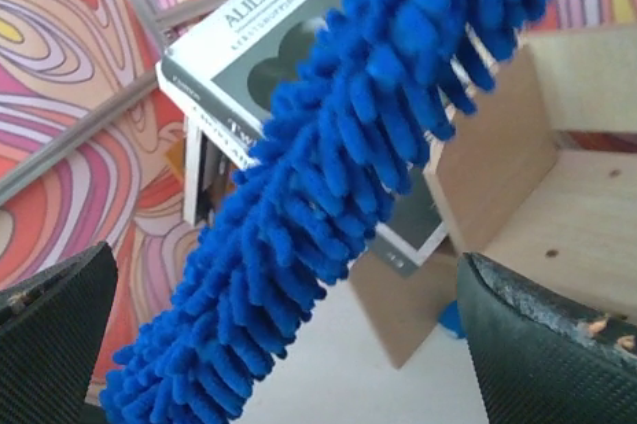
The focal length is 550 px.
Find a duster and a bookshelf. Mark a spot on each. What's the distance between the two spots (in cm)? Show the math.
Duster: at (361, 163), depth ~ 18.6 cm
Bookshelf: at (622, 177), depth ~ 41.2 cm
Gap across the image ~ 22.9 cm
Depth gap = 41.2 - 18.6 = 22.6 cm
Straight-line distance = sqrt(gap across the image**2 + depth gap**2) = sqrt(22.9**2 + 22.6**2) = 32.2 cm
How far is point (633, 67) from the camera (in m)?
0.372
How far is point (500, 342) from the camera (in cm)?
11.9
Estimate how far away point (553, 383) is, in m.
0.095
